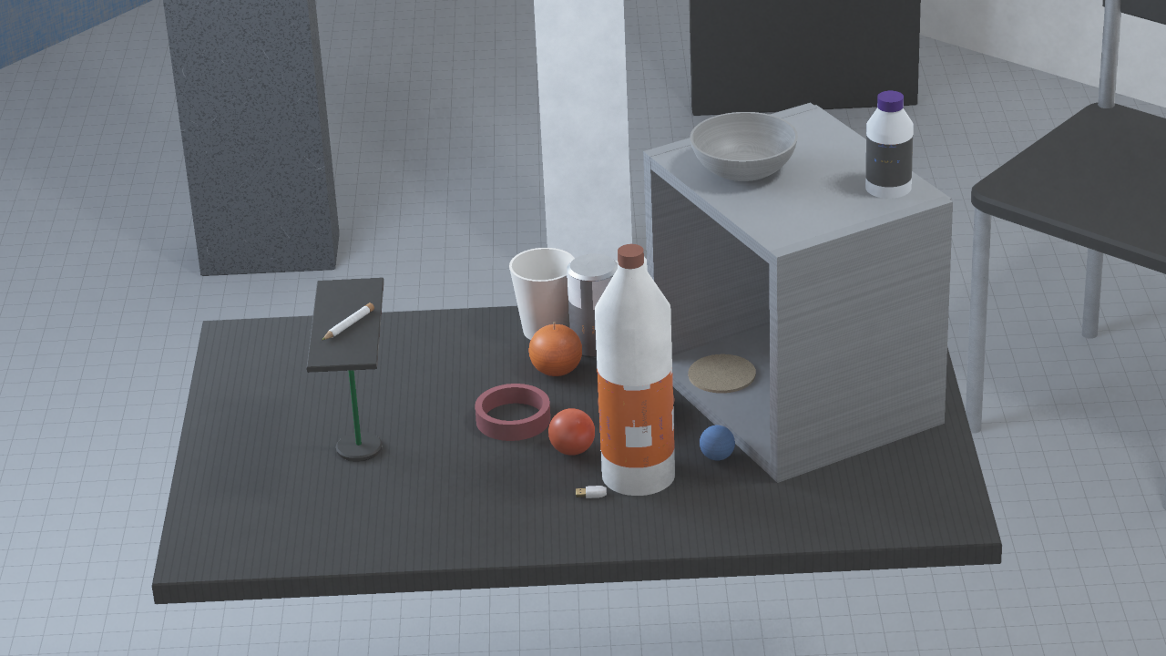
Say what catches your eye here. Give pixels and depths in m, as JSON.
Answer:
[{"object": "bottle", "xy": [635, 380], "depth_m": 2.985}, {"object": "bowl", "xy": [743, 145], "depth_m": 3.132}]

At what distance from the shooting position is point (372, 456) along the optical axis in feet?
10.358

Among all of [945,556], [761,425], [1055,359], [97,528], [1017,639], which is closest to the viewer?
[945,556]

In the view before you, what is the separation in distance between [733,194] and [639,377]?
0.251m

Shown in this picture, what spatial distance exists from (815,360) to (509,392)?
42.9cm

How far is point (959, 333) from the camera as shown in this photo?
183.58 inches

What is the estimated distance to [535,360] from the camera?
3279mm

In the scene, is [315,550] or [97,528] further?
[97,528]

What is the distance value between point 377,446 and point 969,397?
1492 mm

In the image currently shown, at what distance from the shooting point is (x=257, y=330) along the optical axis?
3429mm

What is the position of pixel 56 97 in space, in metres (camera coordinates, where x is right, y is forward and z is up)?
(-1.149, 5.639, 0.502)

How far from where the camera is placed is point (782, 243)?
2946 millimetres

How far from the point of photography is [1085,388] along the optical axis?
14.734 feet

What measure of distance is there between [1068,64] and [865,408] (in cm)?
258.8

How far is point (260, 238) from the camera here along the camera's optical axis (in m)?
4.905

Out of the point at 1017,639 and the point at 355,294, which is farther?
the point at 1017,639

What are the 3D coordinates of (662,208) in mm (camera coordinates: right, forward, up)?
(98, 3185, 148)

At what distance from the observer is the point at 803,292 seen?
116.64 inches
